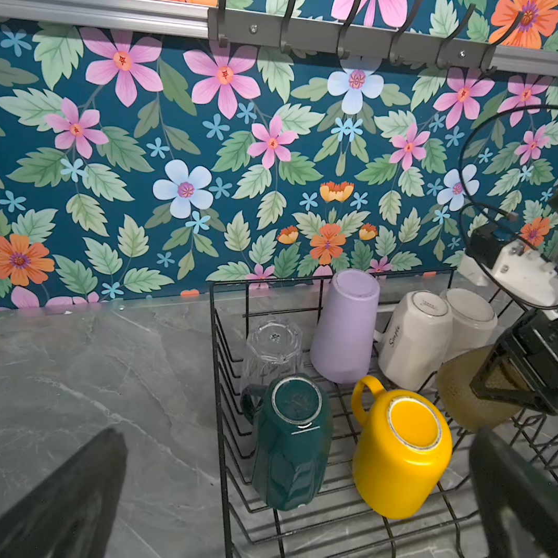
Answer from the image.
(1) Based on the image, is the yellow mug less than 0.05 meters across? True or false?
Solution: false
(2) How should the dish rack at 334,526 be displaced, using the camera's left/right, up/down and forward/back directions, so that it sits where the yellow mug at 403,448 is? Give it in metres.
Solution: 0.057 right; 0.104 up; 0.052 back
